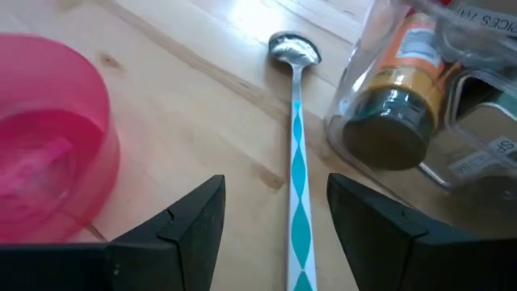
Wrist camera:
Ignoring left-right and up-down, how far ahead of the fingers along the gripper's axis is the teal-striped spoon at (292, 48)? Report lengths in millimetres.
124 millimetres

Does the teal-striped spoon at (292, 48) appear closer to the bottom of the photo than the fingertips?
no

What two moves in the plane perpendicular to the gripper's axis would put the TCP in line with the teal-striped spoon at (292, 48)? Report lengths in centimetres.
right: 1.6 centimetres; up: 5.2 centimetres

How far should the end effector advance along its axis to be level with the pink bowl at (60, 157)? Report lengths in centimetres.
4.4 centimetres

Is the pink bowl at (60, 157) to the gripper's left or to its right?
left

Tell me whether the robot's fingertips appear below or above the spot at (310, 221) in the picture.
above

